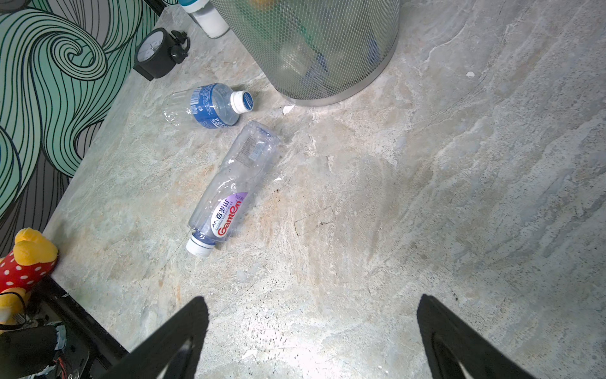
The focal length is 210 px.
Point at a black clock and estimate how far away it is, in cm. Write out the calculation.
Position in the image: (157, 54)
Endpoints: (141, 75), (179, 31)
Apparent span = √((179 − 141)² + (75 − 31)²) = 58 px
Real span ≈ 13.6 cm
Depth = focal length × real span / apparent span = 210 × 13.6 / 58 = 49.2 cm
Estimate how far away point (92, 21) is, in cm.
55.4
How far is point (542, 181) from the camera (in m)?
0.202
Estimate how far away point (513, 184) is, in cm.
20.9
